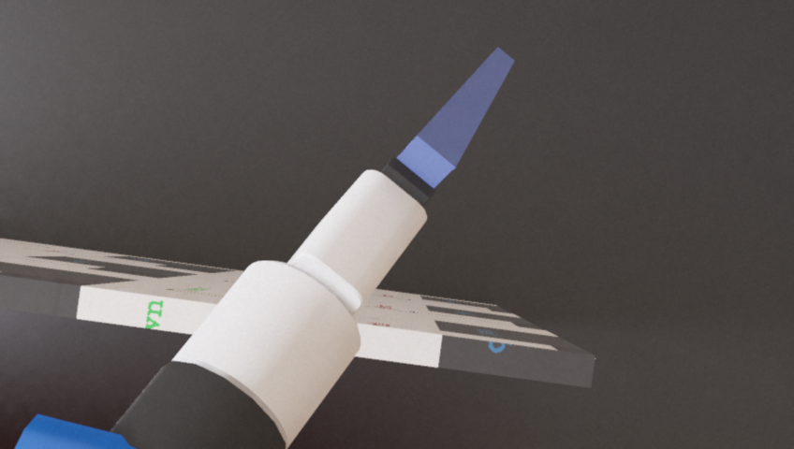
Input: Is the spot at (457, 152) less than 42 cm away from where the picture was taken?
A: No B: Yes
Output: A
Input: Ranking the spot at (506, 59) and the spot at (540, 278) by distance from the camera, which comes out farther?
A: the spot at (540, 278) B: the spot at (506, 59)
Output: A
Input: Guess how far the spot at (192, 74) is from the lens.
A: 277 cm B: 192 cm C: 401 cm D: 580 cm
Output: B
